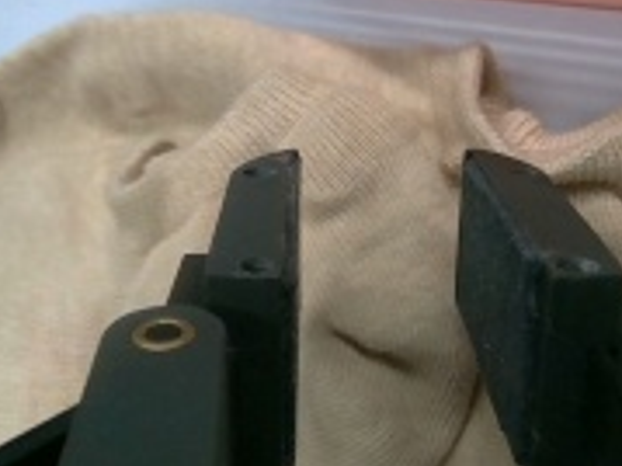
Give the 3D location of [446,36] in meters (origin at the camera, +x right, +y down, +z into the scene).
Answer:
(0.030, -0.043, 0.163)

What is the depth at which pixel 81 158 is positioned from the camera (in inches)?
6.51

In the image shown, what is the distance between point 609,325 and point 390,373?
0.03 m

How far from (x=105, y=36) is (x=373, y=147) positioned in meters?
0.07

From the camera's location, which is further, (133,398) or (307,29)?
(307,29)

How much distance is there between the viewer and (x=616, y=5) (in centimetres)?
14.9

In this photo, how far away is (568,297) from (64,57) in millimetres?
127

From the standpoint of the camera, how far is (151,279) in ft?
0.39

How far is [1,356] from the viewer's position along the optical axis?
13.1cm

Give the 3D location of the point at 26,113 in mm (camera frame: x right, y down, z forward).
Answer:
(-64, -27, 168)

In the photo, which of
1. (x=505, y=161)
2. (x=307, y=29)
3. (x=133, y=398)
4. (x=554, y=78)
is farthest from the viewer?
(x=307, y=29)

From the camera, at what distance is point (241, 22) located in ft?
0.48

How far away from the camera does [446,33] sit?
0.16 m

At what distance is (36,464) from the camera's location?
66 mm

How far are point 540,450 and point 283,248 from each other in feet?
0.11

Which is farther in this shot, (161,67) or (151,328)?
(161,67)

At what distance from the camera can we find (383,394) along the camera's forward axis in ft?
0.33

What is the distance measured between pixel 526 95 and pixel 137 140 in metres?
0.08

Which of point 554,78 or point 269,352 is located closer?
point 269,352

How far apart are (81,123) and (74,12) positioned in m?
0.06

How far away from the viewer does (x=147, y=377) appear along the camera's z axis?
6.5 centimetres

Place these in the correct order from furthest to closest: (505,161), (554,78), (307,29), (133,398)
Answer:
(307,29) → (554,78) → (505,161) → (133,398)

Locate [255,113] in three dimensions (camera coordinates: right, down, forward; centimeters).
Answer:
(-0.9, -2.1, 12.8)
